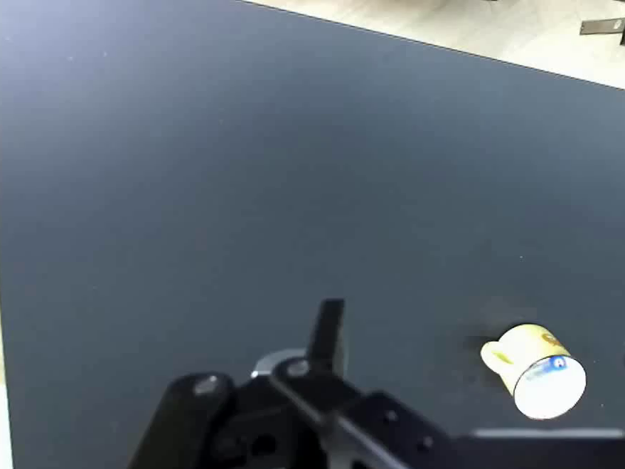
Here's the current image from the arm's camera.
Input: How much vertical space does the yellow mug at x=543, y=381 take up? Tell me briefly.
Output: The yellow mug at x=543, y=381 rises 9.2 cm from the work surface.
